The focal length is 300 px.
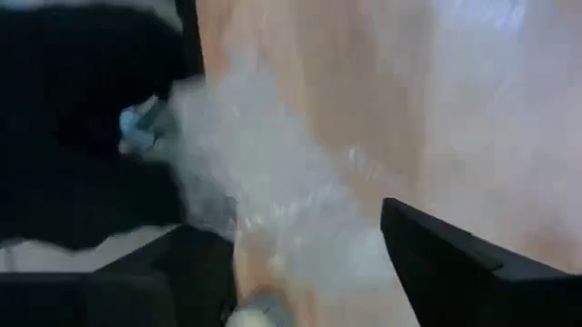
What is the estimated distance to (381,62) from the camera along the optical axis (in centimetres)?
25.9

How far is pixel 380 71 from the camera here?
0.851 ft

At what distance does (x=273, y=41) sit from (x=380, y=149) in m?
0.15

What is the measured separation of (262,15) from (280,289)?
0.891 ft

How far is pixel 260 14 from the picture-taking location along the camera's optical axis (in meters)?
0.29

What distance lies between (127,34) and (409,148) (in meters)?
0.34

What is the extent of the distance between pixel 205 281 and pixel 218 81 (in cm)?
26.5

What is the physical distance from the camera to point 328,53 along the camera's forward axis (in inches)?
10.79

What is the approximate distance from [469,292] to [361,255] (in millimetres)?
210

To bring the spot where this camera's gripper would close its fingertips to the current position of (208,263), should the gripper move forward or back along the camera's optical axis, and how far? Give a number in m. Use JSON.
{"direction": "back", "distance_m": 0.033}

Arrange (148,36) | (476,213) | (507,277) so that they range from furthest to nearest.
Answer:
(148,36) → (476,213) → (507,277)

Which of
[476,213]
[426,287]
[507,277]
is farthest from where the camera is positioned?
[476,213]

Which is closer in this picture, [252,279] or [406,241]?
[406,241]

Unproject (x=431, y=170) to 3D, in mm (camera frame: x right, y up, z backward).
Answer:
(118, -5, -247)

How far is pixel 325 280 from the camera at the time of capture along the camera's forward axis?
0.28 meters

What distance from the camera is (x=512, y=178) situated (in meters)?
0.23

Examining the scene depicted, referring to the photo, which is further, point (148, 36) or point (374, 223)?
point (148, 36)

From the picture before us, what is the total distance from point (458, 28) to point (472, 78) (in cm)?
4.3

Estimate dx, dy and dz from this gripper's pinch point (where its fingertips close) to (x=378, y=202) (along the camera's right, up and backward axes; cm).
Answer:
(6.6, -1.5, -15.1)

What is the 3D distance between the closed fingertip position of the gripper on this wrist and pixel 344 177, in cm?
16.5

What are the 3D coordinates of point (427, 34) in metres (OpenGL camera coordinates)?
(0.115, 0.111, -0.247)

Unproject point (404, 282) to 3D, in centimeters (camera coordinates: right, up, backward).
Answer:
(3.5, -3.7, -9.1)

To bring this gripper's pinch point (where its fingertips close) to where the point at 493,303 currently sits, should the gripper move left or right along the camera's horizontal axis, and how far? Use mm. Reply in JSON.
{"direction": "right", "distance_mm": 29}

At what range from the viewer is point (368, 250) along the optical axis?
26.3 centimetres

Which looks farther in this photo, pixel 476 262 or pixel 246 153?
pixel 246 153

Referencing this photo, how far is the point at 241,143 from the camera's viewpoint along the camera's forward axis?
11.81 inches

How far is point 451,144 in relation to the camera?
24.2 cm
